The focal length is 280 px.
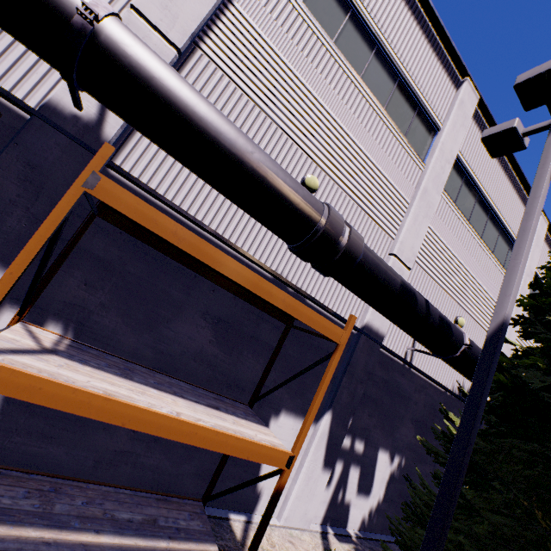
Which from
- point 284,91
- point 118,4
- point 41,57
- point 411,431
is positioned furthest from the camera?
point 411,431

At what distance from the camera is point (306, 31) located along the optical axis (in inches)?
263

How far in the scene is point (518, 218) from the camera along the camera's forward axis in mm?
12547

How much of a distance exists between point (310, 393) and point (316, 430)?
95 cm

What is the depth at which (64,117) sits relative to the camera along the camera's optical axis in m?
4.30

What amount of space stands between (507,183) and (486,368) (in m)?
11.7

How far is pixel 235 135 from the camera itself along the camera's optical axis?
425 centimetres

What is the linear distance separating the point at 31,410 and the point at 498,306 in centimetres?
766

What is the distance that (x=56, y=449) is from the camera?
455 centimetres

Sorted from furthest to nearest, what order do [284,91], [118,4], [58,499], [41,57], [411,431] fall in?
[411,431]
[284,91]
[118,4]
[58,499]
[41,57]

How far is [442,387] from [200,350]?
8773 millimetres

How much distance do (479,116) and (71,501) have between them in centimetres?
1597

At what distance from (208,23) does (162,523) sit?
931cm

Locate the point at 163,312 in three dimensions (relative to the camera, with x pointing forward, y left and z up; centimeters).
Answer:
(529, 216, -72)

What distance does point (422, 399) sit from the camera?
30.8 ft

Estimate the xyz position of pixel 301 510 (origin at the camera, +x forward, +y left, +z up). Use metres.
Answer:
(6.79, -0.65, -5.78)

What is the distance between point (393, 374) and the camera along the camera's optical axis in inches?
340

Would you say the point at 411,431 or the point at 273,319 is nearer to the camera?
the point at 273,319

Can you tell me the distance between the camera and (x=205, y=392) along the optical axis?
5.48m

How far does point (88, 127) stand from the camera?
14.6ft

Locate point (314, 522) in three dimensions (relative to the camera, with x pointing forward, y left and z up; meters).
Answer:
(7.27, -1.03, -6.51)

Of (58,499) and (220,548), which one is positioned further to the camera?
(220,548)

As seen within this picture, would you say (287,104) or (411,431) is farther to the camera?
(411,431)
